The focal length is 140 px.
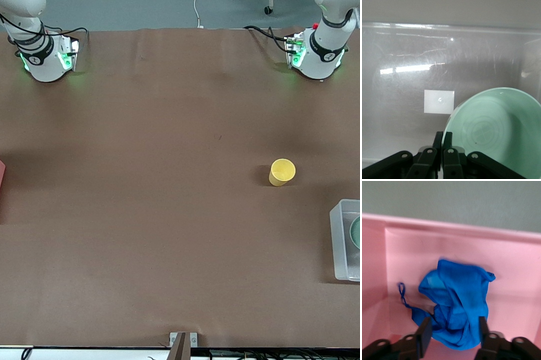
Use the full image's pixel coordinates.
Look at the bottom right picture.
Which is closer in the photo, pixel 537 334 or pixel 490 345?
pixel 490 345

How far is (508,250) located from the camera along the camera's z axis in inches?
9.38

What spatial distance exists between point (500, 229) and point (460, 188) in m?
0.09

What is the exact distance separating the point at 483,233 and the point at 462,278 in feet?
0.27

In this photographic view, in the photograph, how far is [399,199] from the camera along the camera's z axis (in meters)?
0.23

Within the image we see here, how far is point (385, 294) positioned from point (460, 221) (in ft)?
0.62

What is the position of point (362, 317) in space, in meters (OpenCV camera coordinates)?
(-0.134, 0.071, 0.228)

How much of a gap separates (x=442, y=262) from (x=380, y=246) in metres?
0.10

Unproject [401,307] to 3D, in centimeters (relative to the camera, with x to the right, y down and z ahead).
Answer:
(-9.7, 7.3, 29.0)

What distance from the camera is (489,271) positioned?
25.2 centimetres

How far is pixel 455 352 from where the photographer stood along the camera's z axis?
0.28 metres

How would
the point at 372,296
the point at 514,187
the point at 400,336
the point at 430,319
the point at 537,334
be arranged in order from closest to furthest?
the point at 430,319 < the point at 514,187 < the point at 372,296 < the point at 537,334 < the point at 400,336

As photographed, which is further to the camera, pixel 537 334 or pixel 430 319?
pixel 537 334

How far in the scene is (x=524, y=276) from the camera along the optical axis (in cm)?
24.7

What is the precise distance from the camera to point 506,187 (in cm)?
21.3

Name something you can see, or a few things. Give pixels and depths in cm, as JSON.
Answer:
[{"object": "blue wad", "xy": [456, 304], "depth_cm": 24.2}]

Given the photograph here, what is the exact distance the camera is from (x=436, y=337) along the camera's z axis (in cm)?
27.0

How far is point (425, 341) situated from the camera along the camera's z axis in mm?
135
